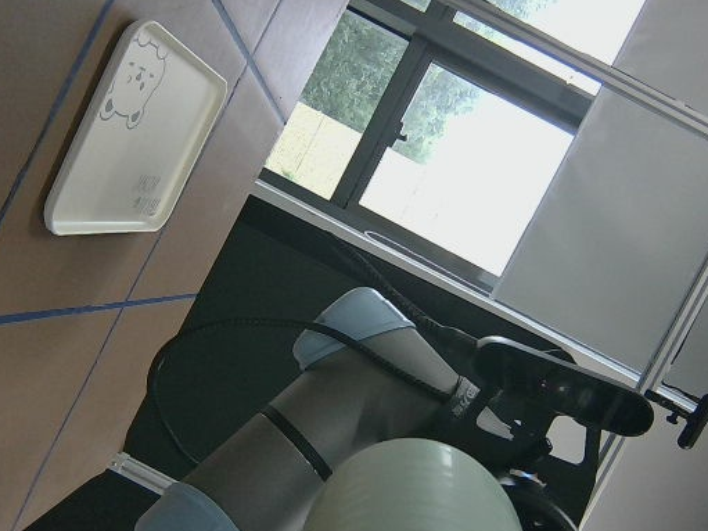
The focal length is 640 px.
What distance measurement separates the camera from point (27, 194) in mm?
563

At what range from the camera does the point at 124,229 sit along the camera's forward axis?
30.70 inches

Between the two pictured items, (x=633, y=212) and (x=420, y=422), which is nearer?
(x=420, y=422)

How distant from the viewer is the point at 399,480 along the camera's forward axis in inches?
10.88

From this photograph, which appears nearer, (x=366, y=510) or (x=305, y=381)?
(x=366, y=510)

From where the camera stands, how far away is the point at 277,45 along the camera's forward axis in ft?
3.39

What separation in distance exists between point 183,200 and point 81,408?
354 millimetres

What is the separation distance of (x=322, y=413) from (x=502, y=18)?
1.22 meters

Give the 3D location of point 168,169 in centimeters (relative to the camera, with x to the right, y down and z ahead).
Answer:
(-24.0, -12.3, 84.2)

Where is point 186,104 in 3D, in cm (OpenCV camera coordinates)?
(-20.4, -19.6, 79.7)

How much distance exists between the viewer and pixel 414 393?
45.4 cm

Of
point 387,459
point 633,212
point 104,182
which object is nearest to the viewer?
point 387,459

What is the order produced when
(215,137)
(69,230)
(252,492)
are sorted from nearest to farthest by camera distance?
(252,492) < (69,230) < (215,137)

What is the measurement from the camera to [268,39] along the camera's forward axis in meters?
0.97

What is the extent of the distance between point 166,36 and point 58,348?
0.40 meters

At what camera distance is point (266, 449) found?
0.42 metres

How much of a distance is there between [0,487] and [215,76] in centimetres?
59.4

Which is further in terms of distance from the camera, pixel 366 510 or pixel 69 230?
pixel 69 230

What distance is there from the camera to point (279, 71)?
1111mm

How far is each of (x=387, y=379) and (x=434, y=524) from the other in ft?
0.68

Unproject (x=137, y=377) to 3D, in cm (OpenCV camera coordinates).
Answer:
(-40.6, 21.1, 120.9)

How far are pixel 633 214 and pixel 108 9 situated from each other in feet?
5.69

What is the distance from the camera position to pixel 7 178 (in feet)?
1.72
